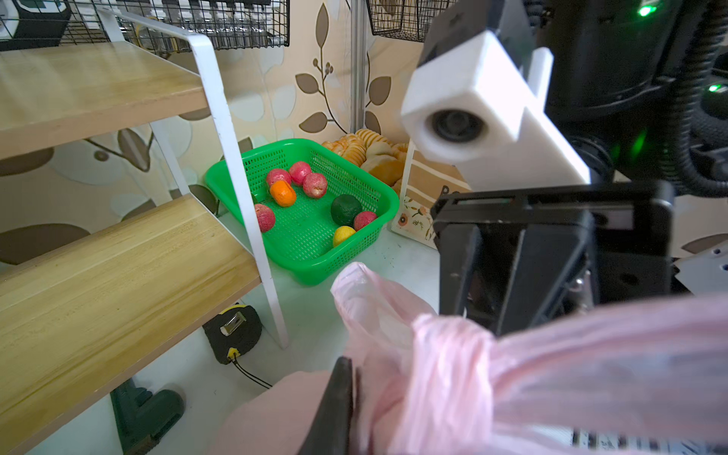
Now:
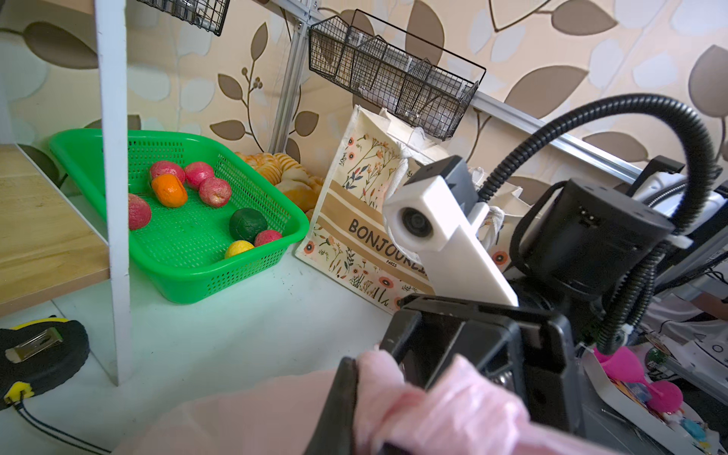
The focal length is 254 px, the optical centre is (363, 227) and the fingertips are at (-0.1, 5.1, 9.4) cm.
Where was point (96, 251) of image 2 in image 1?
[249, 263]
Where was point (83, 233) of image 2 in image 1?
[240, 251]
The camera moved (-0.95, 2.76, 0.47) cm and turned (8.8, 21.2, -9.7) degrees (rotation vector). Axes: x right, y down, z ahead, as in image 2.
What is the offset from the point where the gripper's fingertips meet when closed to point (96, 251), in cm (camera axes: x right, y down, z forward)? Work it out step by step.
Match in image 1: (249, 263)
Lens distortion: small
Without the rotation = (249, 263) rotated by (-8.8, -21.2, 9.7) degrees = (88, 285)
Disparity in y = 285 - 251 = 34 px
Pixels from centre = 285 - 227 = 58 px
Depth = (focal length * move down - pixels from centre * move ahead) / disparity = (254 * 2.76 - 58 * 0.47) / 34 = (701.04 - 27.26) / 34 = 673.78 / 34 = 19.8 cm
Right of the camera ≈ -20.9 cm
Down from the camera ≈ 1.7 cm
From the fingertips = (right, down, depth) - fingertips = (-20.9, 1.7, 19.8) - (-0.1, 5.1, 9.4) = (-20.8, -3.4, 10.4) cm
Between the fingers? no
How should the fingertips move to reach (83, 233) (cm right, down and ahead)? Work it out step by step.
Match in image 1: (240, 251)
Lens distortion: small
Without the rotation = (240, 251) rotated by (-8.8, -21.2, 9.7) degrees = (77, 267)
Disparity in y = 267 - 233 = 34 px
Pixels from centre = 267 - 227 = 40 px
Depth = (focal length * move down - pixels from centre * move ahead) / disparity = (254 * 2.76 - 40 * 0.47) / 34 = (701.04 - 18.8) / 34 = 682.24 / 34 = 20.1 cm
Right of the camera ≈ -22.3 cm
Down from the camera ≈ 0.4 cm
From the fingertips = (right, down, depth) - fingertips = (-22.3, 0.4, 20.1) - (-0.1, 5.1, 9.4) = (-22.2, -4.7, 10.7) cm
Between the fingers? no
